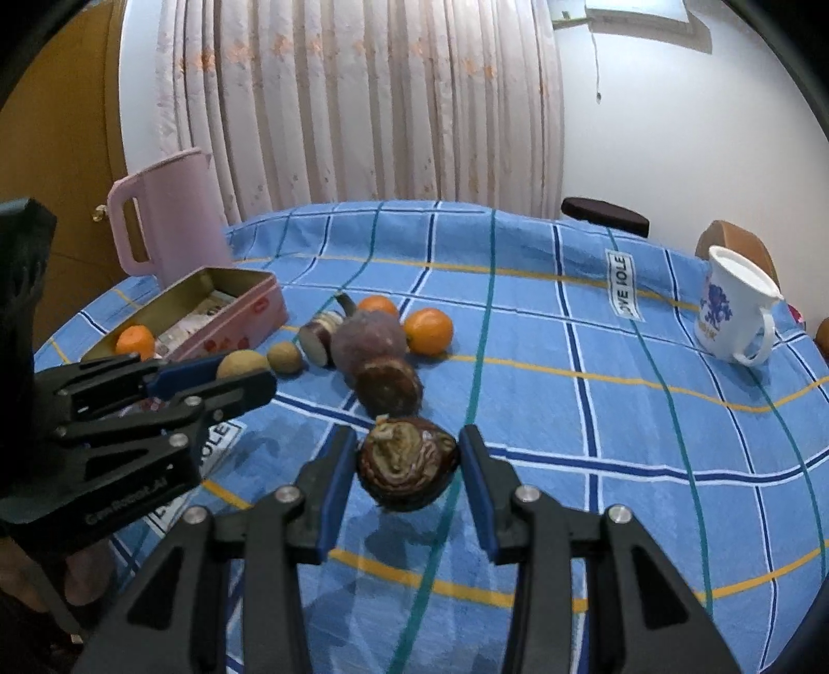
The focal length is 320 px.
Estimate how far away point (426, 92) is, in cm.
103.1
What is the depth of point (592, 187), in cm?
187.9
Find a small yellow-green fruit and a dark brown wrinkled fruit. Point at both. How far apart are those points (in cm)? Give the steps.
Small yellow-green fruit: at (243, 361), depth ≈ 14.6 cm
Dark brown wrinkled fruit: at (407, 459), depth ≈ 10.8 cm
Difference in the image plane ≈ 8.9 cm
Depth difference = 14.6 - 10.8 = 3.8 cm
Straight-line distance = √(difference in the image plane² + depth difference²) = √(8.9² + 3.8²) = 9.7 cm
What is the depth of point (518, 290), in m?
0.315
